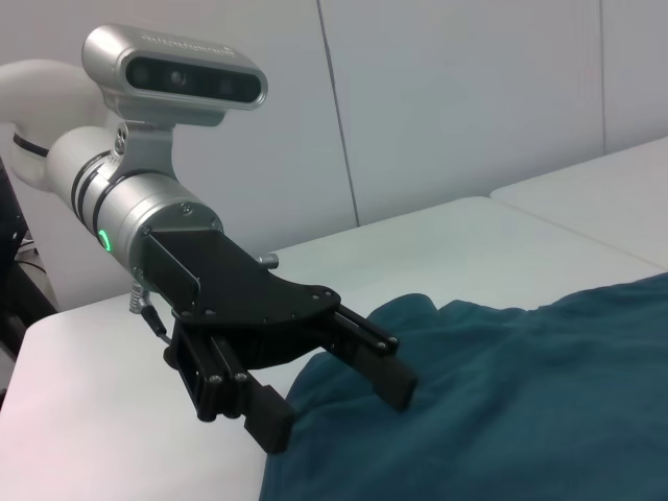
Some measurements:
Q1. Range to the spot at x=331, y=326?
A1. The distance between the lens and the spot at x=331, y=326 is 12.5 inches.

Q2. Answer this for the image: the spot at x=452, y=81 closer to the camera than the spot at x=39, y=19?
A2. nope

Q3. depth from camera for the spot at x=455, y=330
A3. The distance from the camera to the spot at x=455, y=330 is 20.1 inches.

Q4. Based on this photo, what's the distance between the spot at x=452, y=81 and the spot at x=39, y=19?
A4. Going straight from the spot at x=452, y=81 to the spot at x=39, y=19 covers 19.8 inches.

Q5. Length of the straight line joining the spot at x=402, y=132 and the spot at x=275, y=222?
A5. In the real scene, the spot at x=402, y=132 and the spot at x=275, y=222 are separated by 8.4 inches, point to point.

